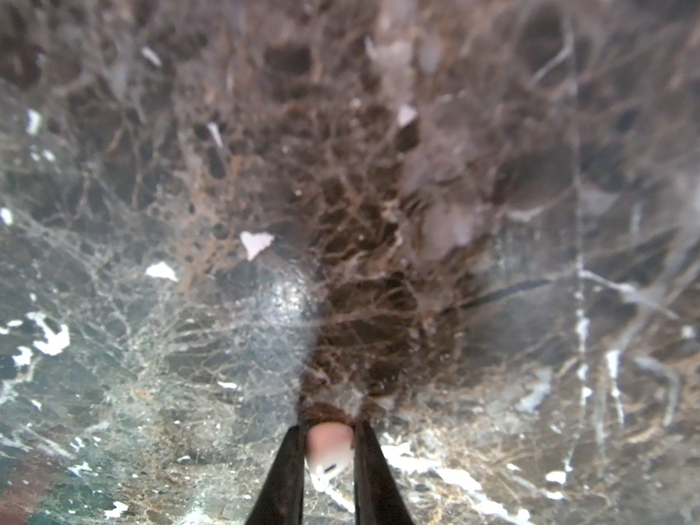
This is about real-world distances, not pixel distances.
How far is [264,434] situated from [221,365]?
1.30 inches

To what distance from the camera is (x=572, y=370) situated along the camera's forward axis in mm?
74

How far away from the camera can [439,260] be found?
0.063m

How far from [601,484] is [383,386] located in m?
0.075

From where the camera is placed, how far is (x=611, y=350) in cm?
7.0

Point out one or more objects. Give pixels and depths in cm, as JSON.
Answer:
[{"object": "earbud", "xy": [328, 447], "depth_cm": 8.9}]

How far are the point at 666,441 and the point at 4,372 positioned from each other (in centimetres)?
21.6

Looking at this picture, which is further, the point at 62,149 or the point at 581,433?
the point at 581,433

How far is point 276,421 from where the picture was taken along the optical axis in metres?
0.096

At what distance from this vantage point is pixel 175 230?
6.6 centimetres

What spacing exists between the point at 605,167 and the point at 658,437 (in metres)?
0.074

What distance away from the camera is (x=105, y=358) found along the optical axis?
0.090 m

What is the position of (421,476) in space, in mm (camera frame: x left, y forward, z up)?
(-25, 102, -70)

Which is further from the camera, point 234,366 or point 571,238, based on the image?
point 234,366

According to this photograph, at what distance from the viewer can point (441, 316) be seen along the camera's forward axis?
0.070 metres

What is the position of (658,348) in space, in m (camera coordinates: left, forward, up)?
(-0.066, 0.069, -0.018)

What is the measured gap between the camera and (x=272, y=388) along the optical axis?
89mm
